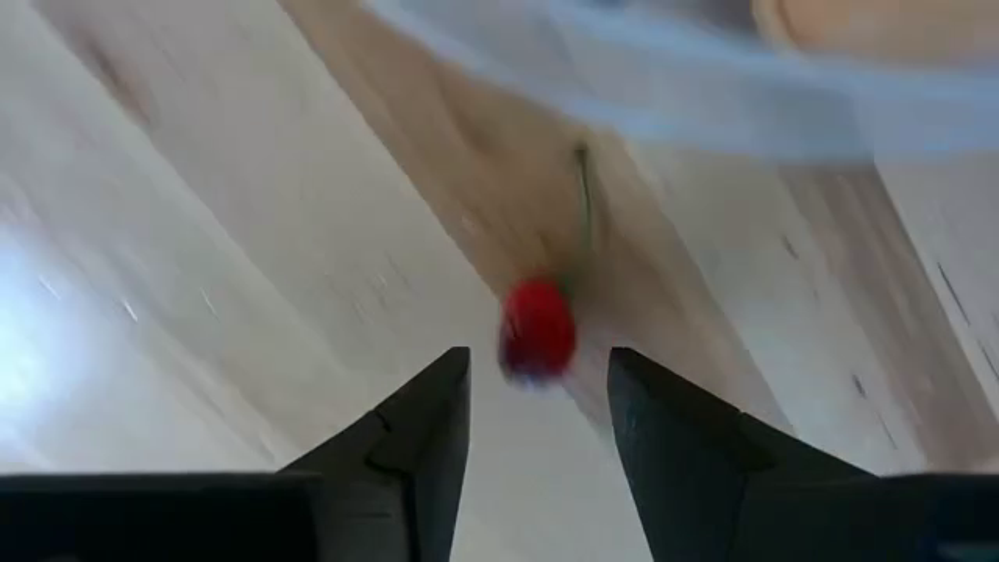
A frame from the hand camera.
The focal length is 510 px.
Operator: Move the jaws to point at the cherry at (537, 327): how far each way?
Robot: Left 2 mm; up 7 mm.
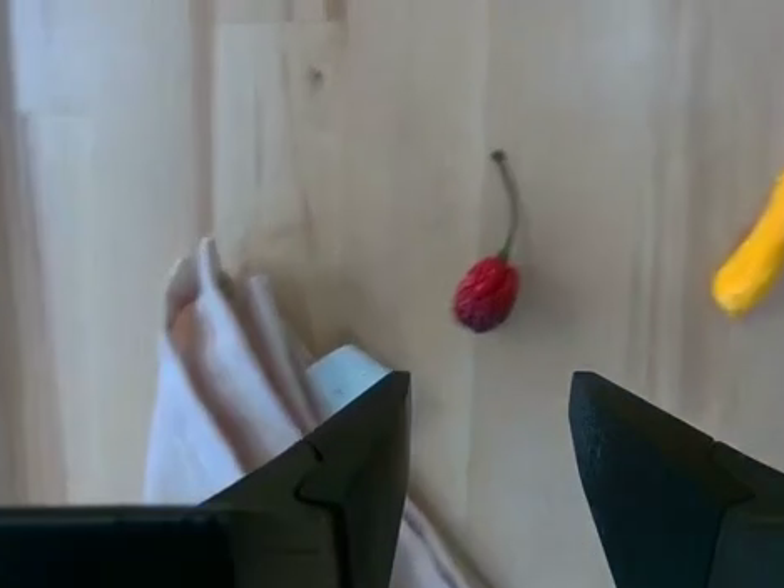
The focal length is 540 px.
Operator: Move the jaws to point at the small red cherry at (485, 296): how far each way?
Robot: Left 1 mm; up 5 mm.
